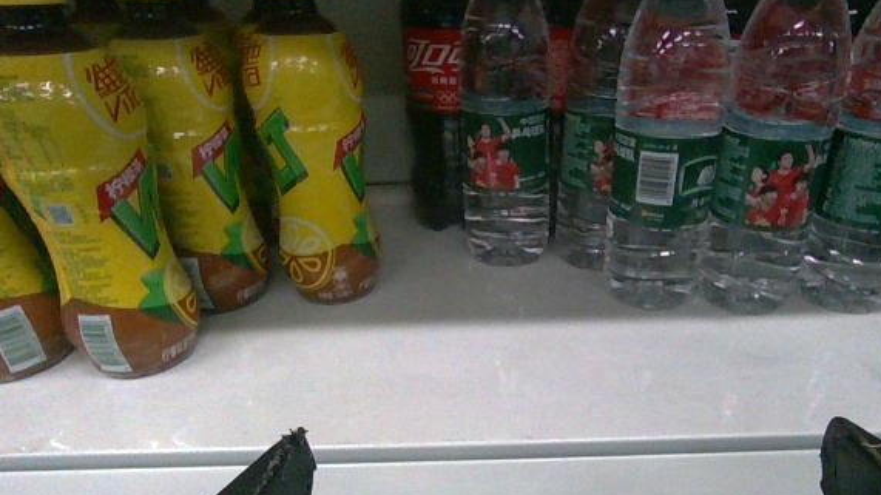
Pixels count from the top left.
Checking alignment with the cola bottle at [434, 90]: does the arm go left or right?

left

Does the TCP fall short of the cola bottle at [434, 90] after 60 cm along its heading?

nope

